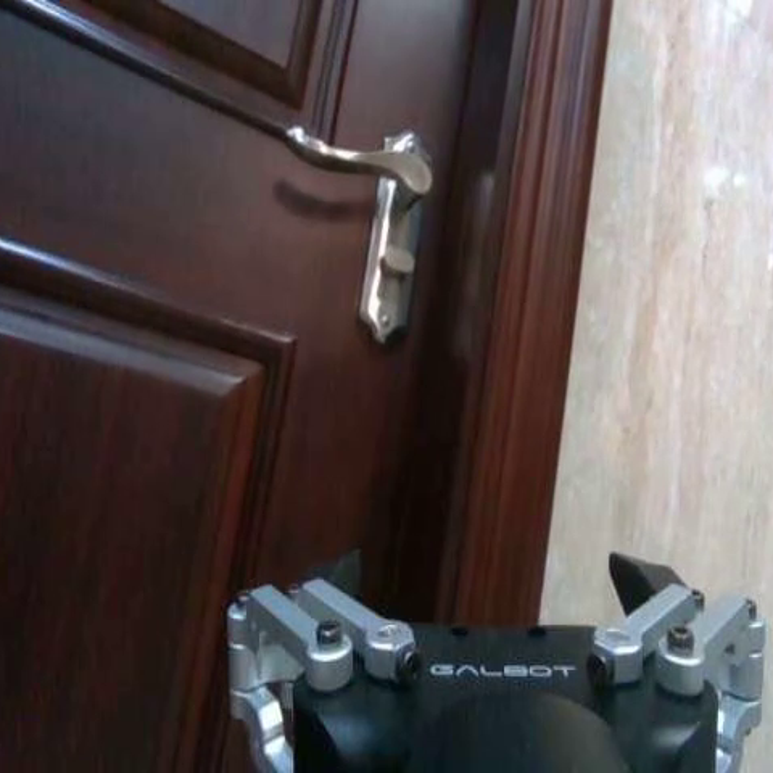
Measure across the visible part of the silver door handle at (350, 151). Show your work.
Real span ≈ 11.2 cm
Edges: (290, 128), (430, 183)
Span in pixels = sqrt((430 - 290)^2 + (183 - 128)^2) = 150 px
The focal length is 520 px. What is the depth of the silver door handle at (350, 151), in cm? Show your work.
Distance from the camera = focal length * real span / span in pixels = 520 * 11.2 / 150 = 38.8 cm
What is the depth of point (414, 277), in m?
0.466
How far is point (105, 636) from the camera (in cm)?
37.1
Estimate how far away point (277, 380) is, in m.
0.422
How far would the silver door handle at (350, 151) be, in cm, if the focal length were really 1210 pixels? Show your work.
Distance from the camera = focal length * real span / span in pixels = 1210 * 11.2 / 150 = 90.3 cm
